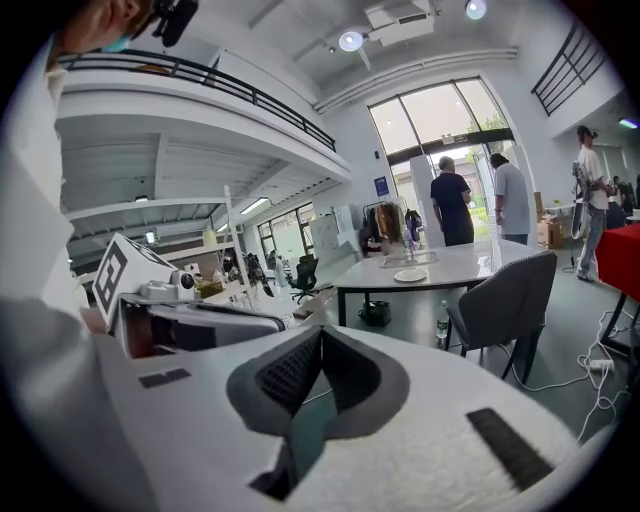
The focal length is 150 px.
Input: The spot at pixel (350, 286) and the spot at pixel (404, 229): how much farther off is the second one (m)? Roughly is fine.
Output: 0.27
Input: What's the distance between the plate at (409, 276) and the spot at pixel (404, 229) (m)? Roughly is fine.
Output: 0.53
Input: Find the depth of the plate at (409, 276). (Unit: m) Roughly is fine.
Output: 0.65
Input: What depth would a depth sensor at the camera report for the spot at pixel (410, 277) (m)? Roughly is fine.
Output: 0.64
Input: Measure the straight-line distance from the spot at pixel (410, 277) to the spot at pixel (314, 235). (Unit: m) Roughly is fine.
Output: 3.77
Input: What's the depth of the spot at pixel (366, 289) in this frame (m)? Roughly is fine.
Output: 0.72
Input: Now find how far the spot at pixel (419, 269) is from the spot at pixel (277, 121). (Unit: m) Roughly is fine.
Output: 2.53
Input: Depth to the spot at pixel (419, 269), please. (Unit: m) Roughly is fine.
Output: 0.70
